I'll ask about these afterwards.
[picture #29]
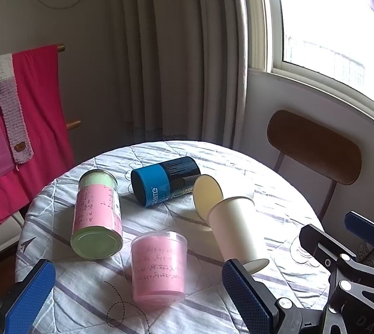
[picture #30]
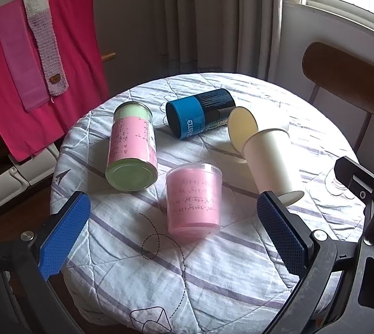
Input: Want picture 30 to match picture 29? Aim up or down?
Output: up
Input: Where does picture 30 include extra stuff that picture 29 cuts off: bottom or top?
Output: bottom
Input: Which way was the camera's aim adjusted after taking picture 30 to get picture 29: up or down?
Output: up
